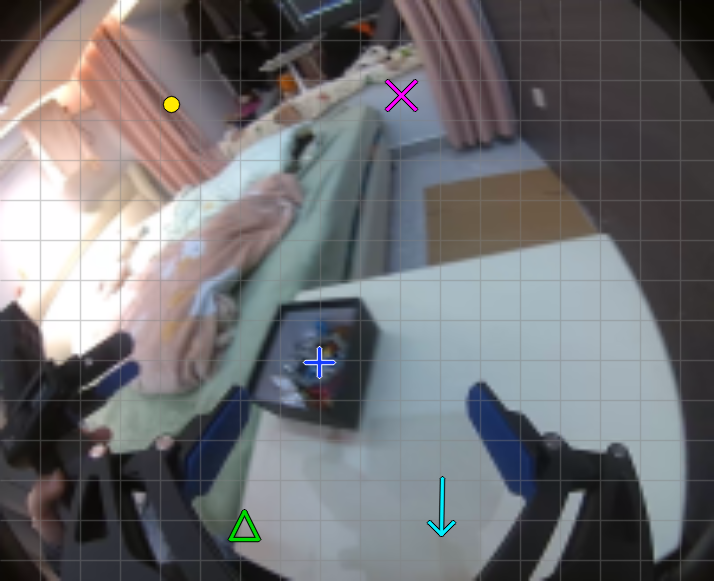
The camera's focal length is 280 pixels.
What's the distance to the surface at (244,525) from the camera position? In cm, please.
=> 21.2
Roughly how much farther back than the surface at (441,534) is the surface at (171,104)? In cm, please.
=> 107.3
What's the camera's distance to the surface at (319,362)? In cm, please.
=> 27.3
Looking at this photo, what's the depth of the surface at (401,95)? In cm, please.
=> 125.0
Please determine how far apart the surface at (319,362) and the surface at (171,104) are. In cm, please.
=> 222.3
